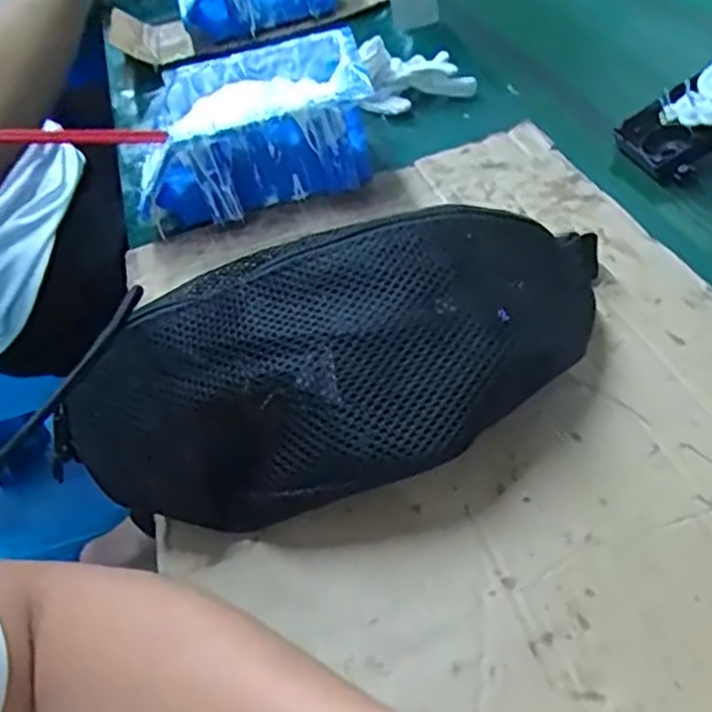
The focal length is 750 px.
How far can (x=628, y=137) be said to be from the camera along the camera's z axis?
0.552 metres

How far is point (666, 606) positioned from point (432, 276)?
0.170m

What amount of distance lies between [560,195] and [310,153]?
0.178 meters

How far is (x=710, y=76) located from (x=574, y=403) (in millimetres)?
295

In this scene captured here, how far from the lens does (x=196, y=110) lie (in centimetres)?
57.7

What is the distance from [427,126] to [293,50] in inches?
5.25

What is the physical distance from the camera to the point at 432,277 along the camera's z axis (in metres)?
0.346

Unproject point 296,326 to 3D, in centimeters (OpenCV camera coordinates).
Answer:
(-2.7, -1.3, 33.7)

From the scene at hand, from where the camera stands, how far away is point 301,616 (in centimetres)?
32.8

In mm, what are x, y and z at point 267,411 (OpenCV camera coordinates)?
(-40, 25, 335)

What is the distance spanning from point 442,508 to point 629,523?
0.083 m

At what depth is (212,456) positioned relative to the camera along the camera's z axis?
34.6cm

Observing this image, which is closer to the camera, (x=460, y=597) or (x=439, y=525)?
(x=460, y=597)

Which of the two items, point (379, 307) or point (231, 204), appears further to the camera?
point (231, 204)

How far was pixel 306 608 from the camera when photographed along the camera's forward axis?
330 millimetres

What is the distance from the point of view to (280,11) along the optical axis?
0.845 meters

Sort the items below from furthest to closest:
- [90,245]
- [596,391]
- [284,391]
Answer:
[90,245] > [596,391] > [284,391]

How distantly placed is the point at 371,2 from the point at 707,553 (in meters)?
0.722

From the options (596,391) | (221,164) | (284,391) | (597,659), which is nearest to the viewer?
(597,659)

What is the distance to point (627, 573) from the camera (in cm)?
31.4

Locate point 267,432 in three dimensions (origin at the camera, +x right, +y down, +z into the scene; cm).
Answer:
(-4.0, 3.5, 33.7)

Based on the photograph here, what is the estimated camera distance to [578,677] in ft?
0.948

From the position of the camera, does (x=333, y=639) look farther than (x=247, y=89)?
No
